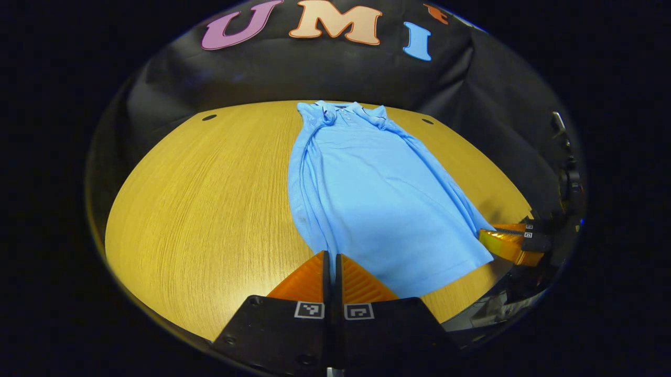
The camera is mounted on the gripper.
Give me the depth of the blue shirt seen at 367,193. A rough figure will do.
About 20 centimeters from the camera.
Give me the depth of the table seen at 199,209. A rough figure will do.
About 16 centimeters from the camera.
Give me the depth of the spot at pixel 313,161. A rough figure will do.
About 24 centimeters from the camera.
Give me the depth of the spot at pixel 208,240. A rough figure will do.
About 13 centimeters from the camera.
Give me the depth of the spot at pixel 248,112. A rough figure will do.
About 41 centimeters from the camera.
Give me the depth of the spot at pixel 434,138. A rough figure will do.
About 40 centimeters from the camera.
